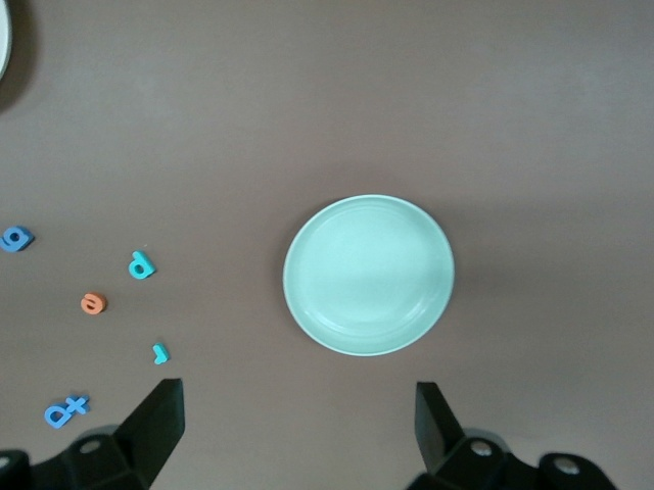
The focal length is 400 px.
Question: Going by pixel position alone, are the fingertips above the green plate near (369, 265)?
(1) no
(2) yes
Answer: (1) no

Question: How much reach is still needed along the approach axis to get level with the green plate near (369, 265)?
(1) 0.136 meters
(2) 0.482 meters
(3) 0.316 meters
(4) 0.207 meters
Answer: (3) 0.316 meters

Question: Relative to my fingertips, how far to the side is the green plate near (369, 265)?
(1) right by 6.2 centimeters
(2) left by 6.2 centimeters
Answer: (1) right by 6.2 centimeters

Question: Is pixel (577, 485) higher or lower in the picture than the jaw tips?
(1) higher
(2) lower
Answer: (2) lower

